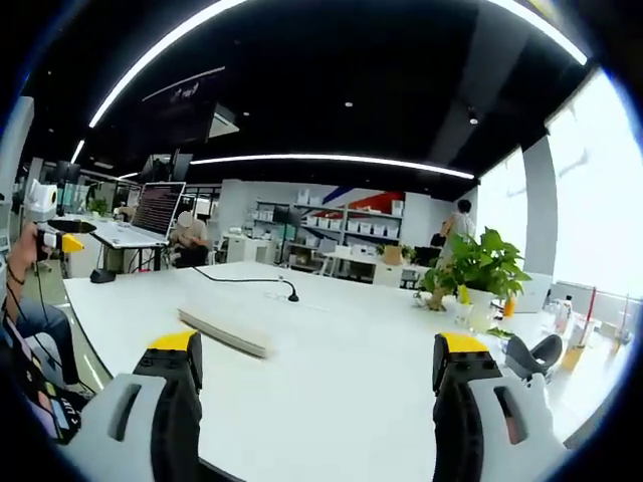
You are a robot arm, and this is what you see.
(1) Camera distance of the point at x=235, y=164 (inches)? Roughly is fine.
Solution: Maybe 205 in.
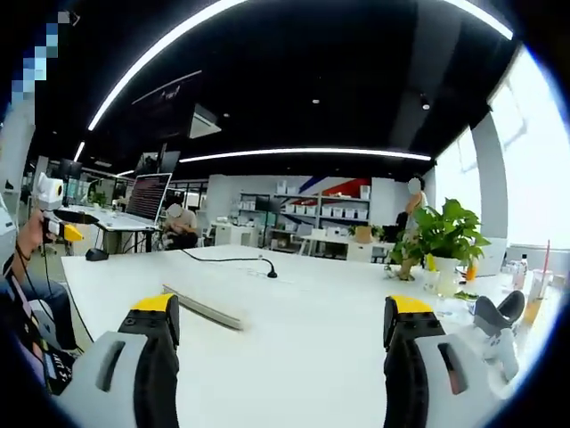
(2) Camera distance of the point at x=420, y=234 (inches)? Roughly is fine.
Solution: Maybe 25 in.
